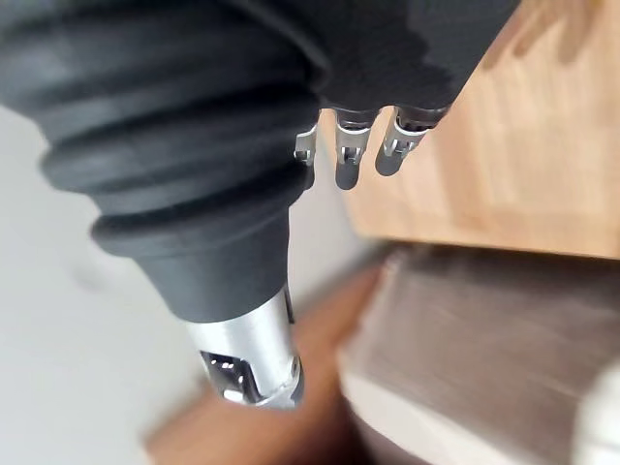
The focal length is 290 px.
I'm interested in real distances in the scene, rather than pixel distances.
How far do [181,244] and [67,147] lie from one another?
0.075ft

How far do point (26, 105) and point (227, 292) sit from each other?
0.148 feet

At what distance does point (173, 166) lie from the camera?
4.7cm

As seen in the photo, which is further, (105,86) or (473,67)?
(473,67)

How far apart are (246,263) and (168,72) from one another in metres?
0.036

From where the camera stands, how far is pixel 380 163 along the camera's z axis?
0.185 m

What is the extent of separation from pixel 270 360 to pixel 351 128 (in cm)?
12.1

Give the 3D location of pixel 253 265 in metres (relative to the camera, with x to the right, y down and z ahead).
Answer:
(-0.011, 0.005, 0.063)

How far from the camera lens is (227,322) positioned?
0.221ft

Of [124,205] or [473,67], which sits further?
[473,67]

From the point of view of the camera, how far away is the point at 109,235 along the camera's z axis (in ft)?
0.176

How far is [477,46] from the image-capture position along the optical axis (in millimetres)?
66

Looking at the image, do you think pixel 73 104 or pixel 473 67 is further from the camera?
pixel 473 67

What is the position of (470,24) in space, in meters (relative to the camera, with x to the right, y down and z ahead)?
(0.035, -0.046, 0.061)

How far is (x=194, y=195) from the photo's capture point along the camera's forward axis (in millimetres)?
50

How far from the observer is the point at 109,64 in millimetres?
39

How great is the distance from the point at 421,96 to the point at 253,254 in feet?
0.211

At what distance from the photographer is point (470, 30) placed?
0.062 meters

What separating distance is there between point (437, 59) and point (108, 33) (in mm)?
68

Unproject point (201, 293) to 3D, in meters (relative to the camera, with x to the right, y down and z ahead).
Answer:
(-0.021, 0.010, 0.062)

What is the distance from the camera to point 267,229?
0.061 metres
